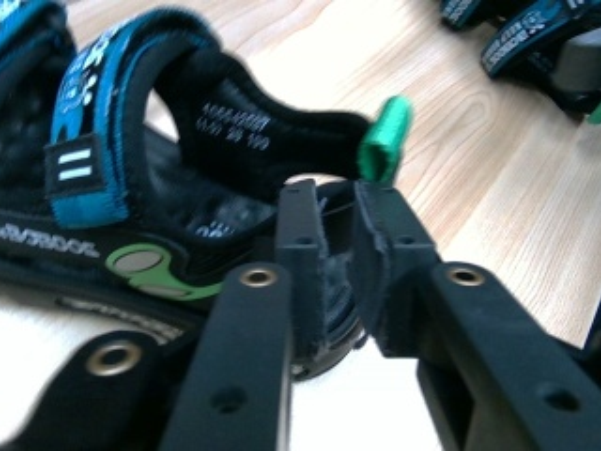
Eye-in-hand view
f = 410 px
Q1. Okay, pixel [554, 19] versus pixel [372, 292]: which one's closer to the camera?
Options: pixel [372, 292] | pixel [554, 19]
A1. pixel [372, 292]

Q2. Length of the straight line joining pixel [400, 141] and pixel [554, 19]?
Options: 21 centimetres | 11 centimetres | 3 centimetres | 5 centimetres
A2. 21 centimetres

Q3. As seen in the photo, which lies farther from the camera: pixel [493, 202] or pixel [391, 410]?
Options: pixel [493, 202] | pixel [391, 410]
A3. pixel [493, 202]

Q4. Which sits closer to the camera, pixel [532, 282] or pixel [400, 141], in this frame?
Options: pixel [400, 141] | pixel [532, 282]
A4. pixel [400, 141]

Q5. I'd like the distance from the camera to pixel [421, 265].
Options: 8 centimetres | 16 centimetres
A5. 8 centimetres

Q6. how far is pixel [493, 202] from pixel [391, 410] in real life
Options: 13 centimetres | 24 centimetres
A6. 13 centimetres

